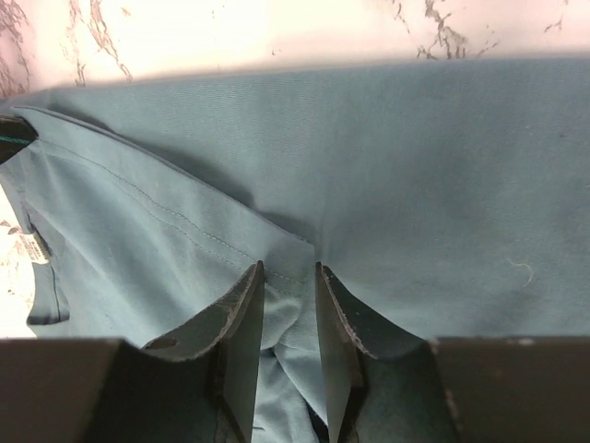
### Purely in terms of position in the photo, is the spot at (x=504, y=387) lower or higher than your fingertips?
Lower

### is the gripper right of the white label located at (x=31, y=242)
Yep

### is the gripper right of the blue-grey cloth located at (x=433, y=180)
Nope

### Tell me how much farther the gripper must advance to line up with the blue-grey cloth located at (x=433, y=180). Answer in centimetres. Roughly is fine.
1 centimetre

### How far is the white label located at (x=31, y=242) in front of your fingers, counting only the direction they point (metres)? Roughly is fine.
0.07 metres

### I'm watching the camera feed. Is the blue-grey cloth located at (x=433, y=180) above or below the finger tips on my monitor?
Above

